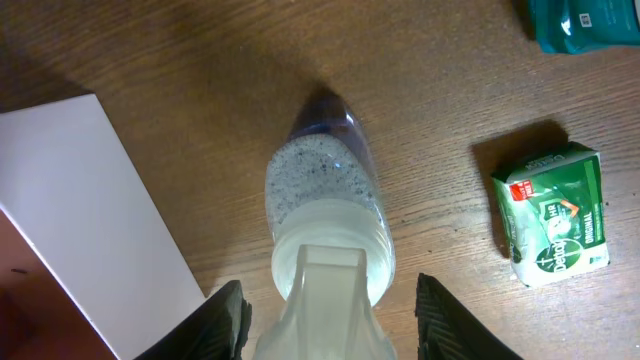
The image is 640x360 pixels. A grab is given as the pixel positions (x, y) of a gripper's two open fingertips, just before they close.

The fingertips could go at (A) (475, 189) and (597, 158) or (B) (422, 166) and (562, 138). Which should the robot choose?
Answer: A

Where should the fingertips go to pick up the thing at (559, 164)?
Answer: [[478, 247], [614, 213]]

